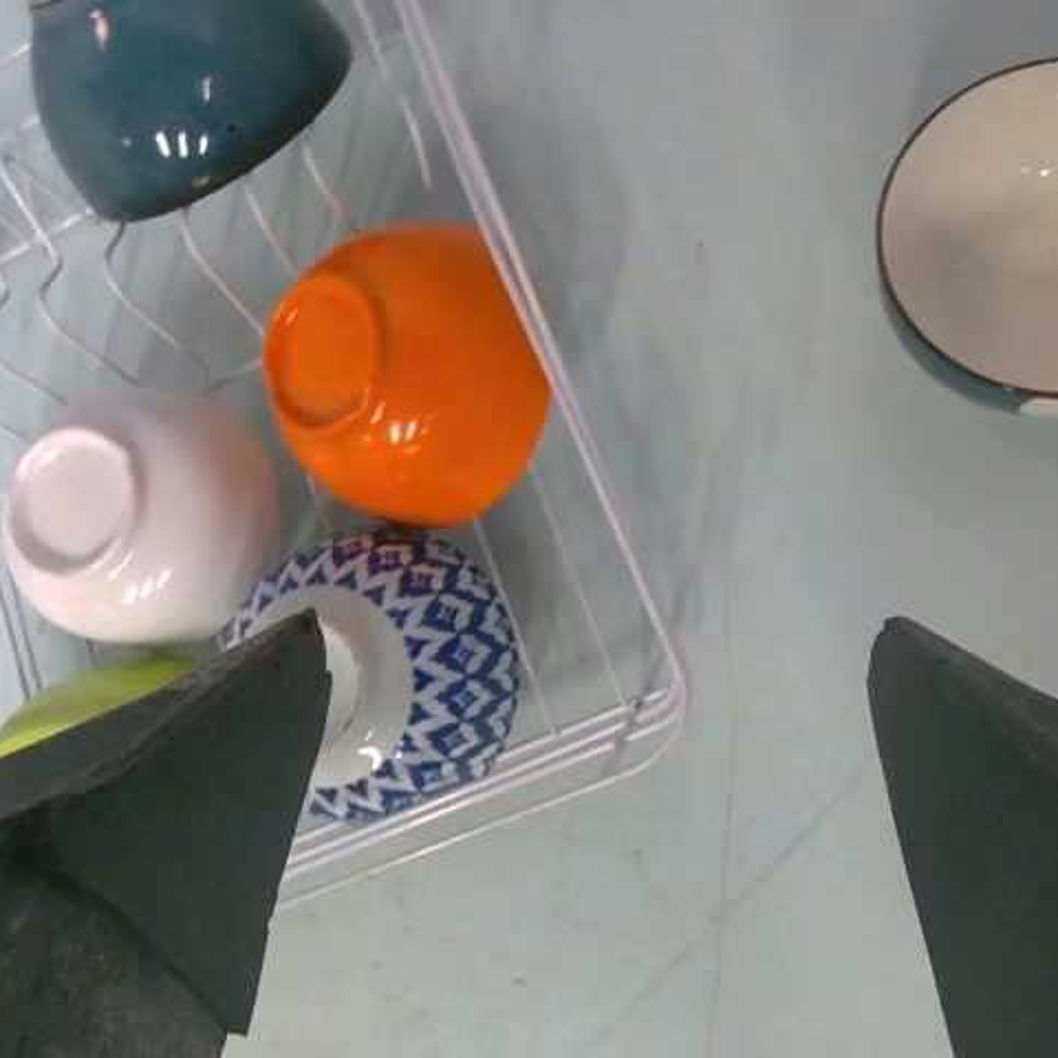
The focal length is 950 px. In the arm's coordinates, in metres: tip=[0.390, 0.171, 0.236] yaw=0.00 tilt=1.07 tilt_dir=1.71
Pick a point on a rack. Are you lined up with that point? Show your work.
Rack: at (655, 706)
Spot straight below the gripper: (749, 664)
Error right in the picture ≈ -0.036 m
Error up in the picture ≈ -0.015 m
Picture right, in the arm's axes = (cos(yaw), sin(yaw)) = (cos(0.00), sin(0.00)) = (1.000, 0.000)
Picture up, in the arm's axes = (-sin(yaw), cos(yaw)) = (0.000, 1.000)
Move = error right · picture right + error up · picture up = -0.036 · (1.000, 0.000) + (-0.015) · (0.000, 1.000) = (-0.036, -0.015) m
Goal = tip + move = (0.390, 0.171) + (-0.036, -0.015) = (0.354, 0.156) m
Distance to move = √((-0.036)² + (-0.015)²) = 0.039 m
Lined up (within 0.02 m)? 0.039 ≥ 0.02, so no
